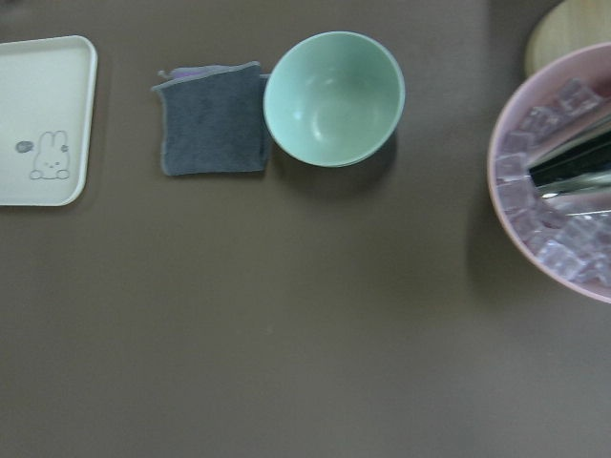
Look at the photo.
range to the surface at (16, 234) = 55.4 cm.
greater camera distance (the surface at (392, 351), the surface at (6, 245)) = The surface at (6, 245).
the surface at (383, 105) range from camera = 44.6 cm.
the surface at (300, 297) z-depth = 45.8 cm.
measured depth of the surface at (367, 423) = 42.5 cm.
